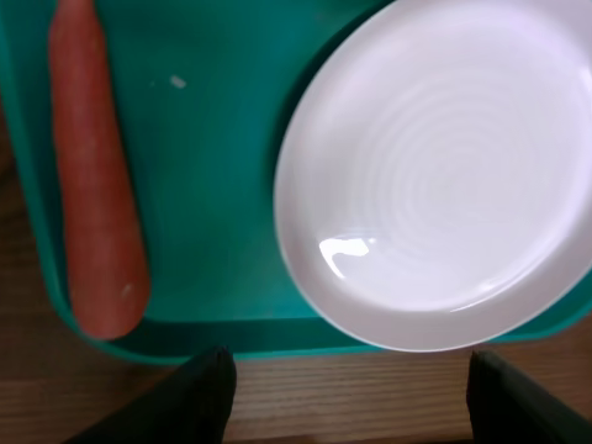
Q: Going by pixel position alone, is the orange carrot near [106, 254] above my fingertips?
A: yes
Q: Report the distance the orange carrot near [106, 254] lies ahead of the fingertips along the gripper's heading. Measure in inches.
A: 2.7
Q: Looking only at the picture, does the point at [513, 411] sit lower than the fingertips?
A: yes
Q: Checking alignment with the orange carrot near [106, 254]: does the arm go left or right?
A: left
